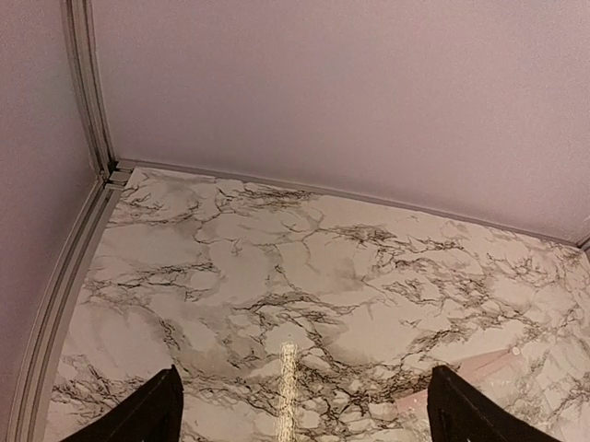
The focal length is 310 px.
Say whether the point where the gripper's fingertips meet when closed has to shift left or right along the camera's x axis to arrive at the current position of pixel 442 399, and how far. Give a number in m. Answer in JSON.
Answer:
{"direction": "right", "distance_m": 0.043}

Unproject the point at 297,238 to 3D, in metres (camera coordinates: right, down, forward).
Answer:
(-0.005, 0.017, 0.441)

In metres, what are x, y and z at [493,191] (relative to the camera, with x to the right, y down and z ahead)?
(0.377, -0.071, 0.526)

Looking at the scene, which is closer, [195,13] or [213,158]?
[195,13]

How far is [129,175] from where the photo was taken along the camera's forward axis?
1.480 feet

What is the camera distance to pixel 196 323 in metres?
0.335

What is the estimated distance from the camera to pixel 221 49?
0.346m

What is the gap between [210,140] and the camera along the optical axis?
1.504 feet

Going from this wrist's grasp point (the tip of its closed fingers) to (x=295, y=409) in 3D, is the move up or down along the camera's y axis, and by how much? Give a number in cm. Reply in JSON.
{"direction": "down", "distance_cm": 14.6}

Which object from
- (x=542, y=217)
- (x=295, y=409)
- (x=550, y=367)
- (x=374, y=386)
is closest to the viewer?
(x=295, y=409)

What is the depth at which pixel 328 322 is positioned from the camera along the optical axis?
0.373 metres

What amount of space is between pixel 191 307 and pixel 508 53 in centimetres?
53.7

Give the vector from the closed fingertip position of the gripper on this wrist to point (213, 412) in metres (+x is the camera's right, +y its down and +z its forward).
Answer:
(-0.093, 0.142, 0.187)

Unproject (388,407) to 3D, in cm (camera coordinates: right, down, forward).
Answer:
(10.5, 21.5, 31.8)

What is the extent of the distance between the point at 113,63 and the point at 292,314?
426mm

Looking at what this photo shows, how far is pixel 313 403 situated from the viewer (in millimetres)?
308

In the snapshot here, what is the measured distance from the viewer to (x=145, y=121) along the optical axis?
0.425m

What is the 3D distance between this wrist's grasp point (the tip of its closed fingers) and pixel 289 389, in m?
0.254

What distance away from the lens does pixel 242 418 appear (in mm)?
282

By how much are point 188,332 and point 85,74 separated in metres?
0.387

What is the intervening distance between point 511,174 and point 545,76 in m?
0.206

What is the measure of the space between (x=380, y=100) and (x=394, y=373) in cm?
36.4

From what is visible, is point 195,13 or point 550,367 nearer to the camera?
point 195,13

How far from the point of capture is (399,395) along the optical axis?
330mm

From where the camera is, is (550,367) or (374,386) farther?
(550,367)

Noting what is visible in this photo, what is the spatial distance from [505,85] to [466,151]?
134 mm

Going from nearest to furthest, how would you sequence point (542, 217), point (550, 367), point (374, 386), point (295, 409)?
point (295, 409)
point (374, 386)
point (550, 367)
point (542, 217)
